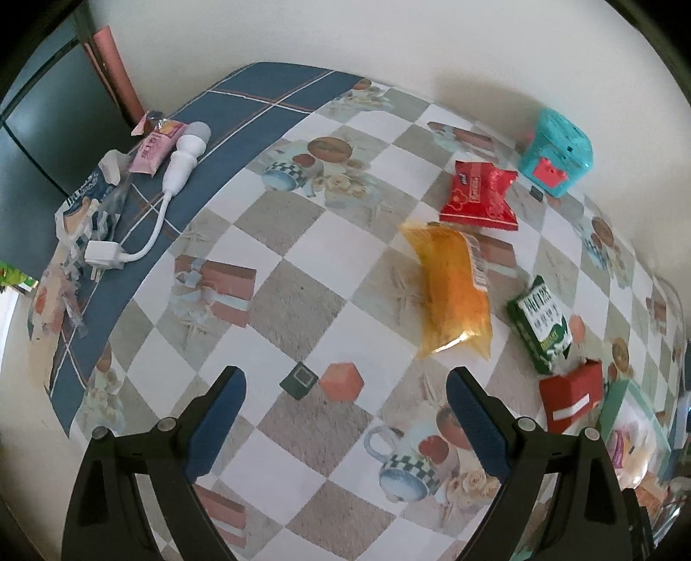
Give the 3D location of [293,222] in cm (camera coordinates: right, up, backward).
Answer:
(-4.6, 6.6, -22.9)

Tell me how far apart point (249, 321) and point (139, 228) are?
7.62 inches

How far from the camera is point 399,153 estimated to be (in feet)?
0.848

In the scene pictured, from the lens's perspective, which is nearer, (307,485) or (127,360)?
(307,485)

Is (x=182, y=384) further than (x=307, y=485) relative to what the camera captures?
Yes

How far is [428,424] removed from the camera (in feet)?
0.574

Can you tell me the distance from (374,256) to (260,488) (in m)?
0.211

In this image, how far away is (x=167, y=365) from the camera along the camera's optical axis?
188mm

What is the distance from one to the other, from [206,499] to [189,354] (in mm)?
129

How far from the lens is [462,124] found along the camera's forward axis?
0.919 feet

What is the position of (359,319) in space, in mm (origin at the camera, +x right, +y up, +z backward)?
(11, -17, -201)

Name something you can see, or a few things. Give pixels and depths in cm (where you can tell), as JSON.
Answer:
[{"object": "green carton", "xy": [539, 324], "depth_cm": 17.3}, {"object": "yellow packet", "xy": [454, 294], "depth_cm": 16.5}, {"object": "red foil packet", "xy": [480, 196], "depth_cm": 20.1}, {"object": "charger cable", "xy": [107, 254]}, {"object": "checked worktop", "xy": [302, 302], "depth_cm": 20.6}]

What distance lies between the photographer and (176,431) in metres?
0.063

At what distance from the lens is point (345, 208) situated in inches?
9.18

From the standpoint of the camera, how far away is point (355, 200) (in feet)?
0.775

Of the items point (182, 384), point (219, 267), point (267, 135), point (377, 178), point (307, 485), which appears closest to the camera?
point (307, 485)

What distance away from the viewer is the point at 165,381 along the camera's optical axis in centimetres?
18.3

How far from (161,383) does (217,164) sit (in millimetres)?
245
